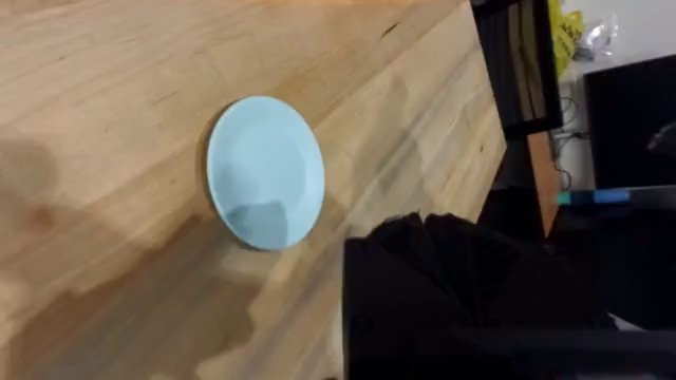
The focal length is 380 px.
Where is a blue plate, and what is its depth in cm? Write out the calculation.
Location: (264, 172)
Endpoints: (265, 97), (265, 249)
Span in the image = 249 - 97 = 152 px
Real span ~ 11.3 cm
Distance = focal length * real span / span in the image = 380 * 11.3 / 152 = 28.2 cm
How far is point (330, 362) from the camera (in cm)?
33.4
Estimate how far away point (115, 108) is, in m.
0.213
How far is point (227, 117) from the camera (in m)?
0.261
